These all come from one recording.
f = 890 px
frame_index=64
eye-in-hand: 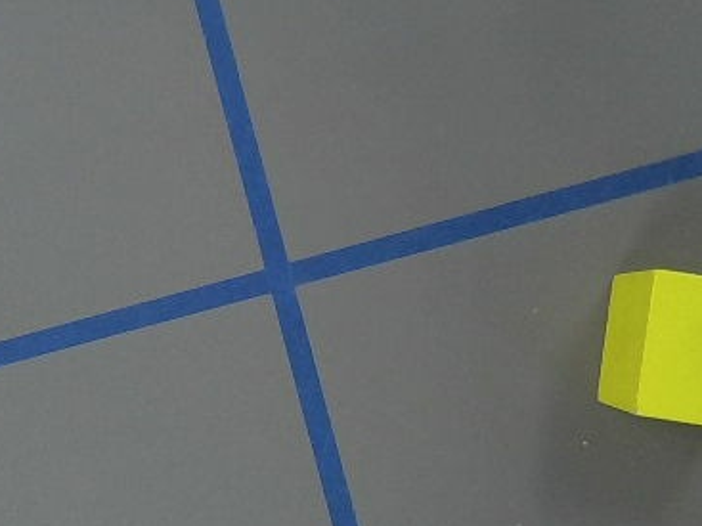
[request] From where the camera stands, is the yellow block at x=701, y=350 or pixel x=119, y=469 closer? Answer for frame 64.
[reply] yellow block at x=701, y=350
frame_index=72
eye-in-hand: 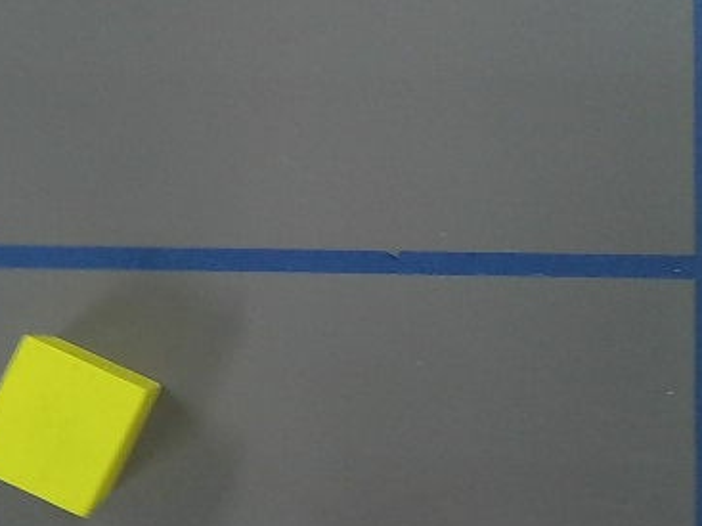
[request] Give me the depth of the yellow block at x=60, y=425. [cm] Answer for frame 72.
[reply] 30.8
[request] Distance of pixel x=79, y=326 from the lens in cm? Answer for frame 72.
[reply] 36.1
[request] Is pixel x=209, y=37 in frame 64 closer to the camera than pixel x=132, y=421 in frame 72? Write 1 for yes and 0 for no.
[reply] 0
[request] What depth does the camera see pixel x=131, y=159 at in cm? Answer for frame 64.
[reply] 36.3
